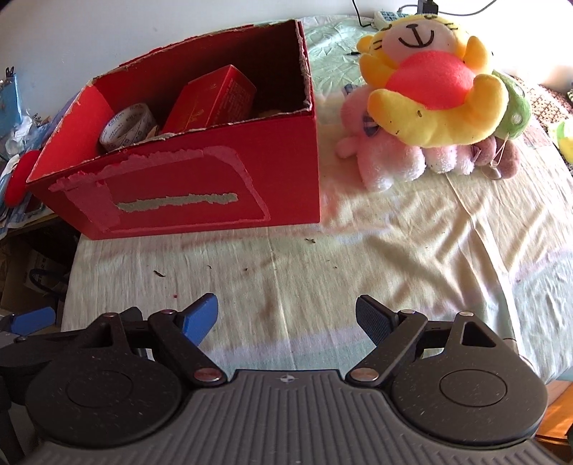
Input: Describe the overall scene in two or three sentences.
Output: A table covered with a pale, wrinkled cloth has an open red box on it, with a smaller red box and a round greyish item inside. At the upper right is a pile of soft toys, including a yellow one with a pink belly. Black gripper parts with blue tips show along the bottom of the view.
Input: Say the depth of point (437, 136). I need it in m. A rough figure will do. Digits only.
Output: 0.19
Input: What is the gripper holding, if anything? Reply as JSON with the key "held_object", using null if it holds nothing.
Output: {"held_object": null}
Input: Quick one: depth of the red cardboard box located at (200, 193)? I need it in m. A rough figure will do. Digits only.
Output: 0.21
Input: Please tell me the depth of the point located at (436, 86) as seen from the camera. I need it in m. A rough figure will do. Digits only.
Output: 0.18
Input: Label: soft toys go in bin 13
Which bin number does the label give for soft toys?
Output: Bin 13
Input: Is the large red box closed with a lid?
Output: No, it's open.
Input: How far from the camera would you say point (279, 171) is? I need it in m. A rough figure will do. Digits only.
Output: 0.19
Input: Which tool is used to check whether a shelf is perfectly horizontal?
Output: A spirit level
